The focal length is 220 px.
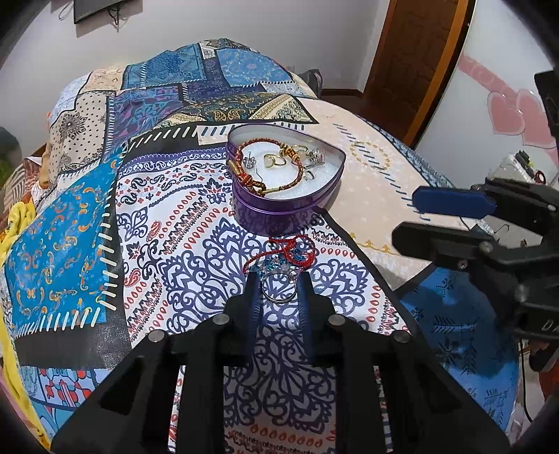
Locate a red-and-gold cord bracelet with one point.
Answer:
[245,178]

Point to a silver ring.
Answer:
[280, 297]

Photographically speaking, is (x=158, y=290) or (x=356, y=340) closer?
(x=356, y=340)

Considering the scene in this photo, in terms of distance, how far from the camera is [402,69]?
1216 millimetres

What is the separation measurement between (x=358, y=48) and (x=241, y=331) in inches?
86.49

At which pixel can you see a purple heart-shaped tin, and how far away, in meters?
[276, 217], 0.134 meters

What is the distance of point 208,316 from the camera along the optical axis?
10.5cm

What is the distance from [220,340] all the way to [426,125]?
1279 millimetres

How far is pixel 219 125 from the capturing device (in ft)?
0.690

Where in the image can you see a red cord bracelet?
(297, 253)

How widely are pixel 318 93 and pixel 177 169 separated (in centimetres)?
147.6

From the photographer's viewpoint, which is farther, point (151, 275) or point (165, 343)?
point (151, 275)

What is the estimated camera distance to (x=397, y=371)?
0.170 feet

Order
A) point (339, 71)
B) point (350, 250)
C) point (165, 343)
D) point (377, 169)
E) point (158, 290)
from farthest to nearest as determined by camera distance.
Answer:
point (339, 71), point (377, 169), point (350, 250), point (158, 290), point (165, 343)

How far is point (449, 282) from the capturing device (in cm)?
11.7

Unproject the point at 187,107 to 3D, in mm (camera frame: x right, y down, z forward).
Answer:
(-116, -148, 222)

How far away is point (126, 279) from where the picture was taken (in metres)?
0.118

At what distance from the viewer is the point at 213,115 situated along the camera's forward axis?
0.693ft

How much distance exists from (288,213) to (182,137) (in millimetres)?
140

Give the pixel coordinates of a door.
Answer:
(416, 52)

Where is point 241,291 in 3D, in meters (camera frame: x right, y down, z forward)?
(-0.022, 0.038, 0.119)

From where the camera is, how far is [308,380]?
91 millimetres
